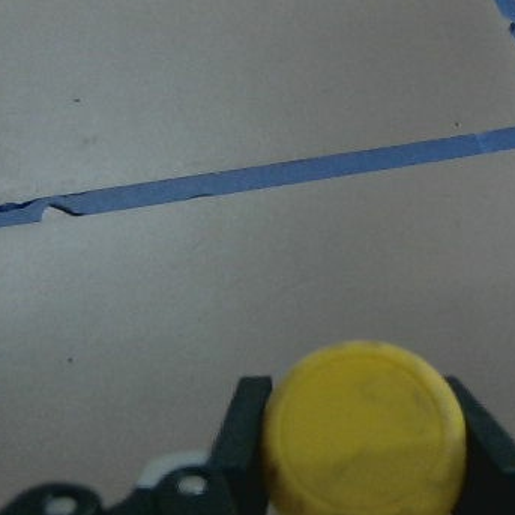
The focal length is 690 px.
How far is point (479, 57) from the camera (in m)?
0.300
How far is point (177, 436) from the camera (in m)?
0.208
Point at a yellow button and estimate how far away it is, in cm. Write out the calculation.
Position in the image: (362, 419)
Edges: (265, 434), (464, 434)
Size in pixels = 464 − 265 = 199 px
Real size ≈ 3.7 cm
Distance from the camera = focal length × real size ÷ size in pixels = 690 × 3.7 ÷ 199 = 12.8 cm
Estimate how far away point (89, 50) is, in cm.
29.7
